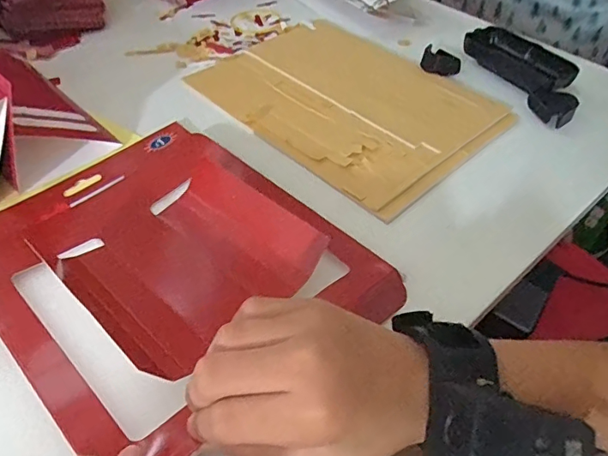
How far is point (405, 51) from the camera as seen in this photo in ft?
1.724

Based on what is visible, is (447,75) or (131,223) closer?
(131,223)

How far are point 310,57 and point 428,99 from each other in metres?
0.129

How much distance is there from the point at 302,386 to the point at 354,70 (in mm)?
359

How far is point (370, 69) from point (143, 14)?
11.44 inches

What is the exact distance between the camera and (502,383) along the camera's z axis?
0.220 metres

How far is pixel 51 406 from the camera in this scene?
23.3cm

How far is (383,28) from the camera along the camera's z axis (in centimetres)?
52.8

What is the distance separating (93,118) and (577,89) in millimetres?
453

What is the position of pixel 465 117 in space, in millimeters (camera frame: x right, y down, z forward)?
(144, -98, 428)

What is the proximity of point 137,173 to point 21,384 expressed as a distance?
180 millimetres

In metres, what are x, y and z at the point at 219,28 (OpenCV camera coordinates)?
(-0.097, -0.228, 0.547)

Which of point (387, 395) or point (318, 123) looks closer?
point (387, 395)

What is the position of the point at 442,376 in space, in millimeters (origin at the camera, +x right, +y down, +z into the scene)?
(66, 71, 229)

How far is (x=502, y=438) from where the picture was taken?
212 mm

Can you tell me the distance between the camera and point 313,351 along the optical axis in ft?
0.623

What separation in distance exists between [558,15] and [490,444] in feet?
4.063

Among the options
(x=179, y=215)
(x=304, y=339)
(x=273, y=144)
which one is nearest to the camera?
(x=304, y=339)

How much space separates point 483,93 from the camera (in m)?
0.468

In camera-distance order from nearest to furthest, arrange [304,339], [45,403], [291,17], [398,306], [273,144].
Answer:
[304,339]
[45,403]
[398,306]
[273,144]
[291,17]

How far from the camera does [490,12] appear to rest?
4.107 ft

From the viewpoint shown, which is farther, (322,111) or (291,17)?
(291,17)

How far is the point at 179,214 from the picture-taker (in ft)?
1.107
